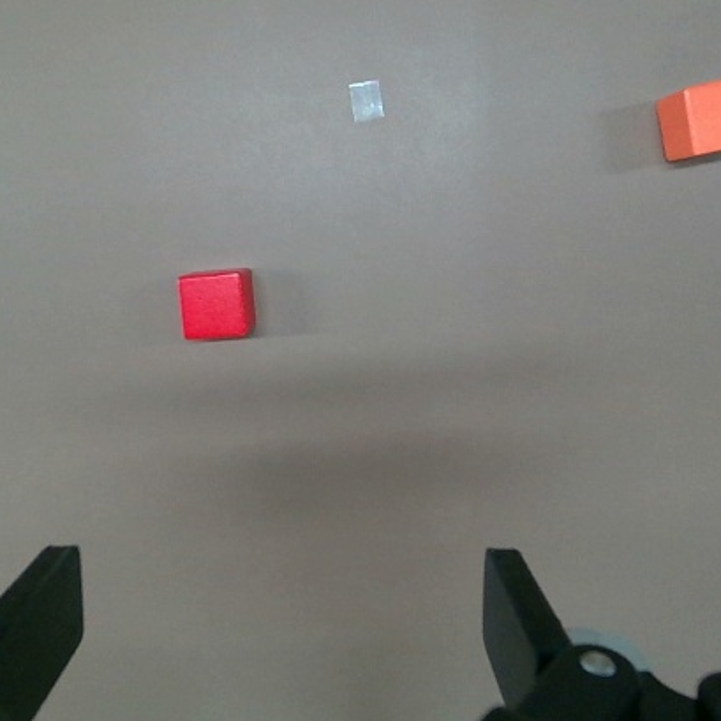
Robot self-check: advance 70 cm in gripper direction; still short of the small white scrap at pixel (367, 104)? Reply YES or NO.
NO

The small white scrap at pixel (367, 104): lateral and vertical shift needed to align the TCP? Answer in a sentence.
To center the small white scrap at pixel (367, 104) on the tool axis, the gripper moves 4.1 cm to the right and 18.9 cm up.

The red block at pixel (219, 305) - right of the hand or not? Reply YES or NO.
NO

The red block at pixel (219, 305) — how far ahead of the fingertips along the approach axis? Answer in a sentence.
The axial distance from the jaws to the red block at pixel (219, 305) is 37.1 cm.

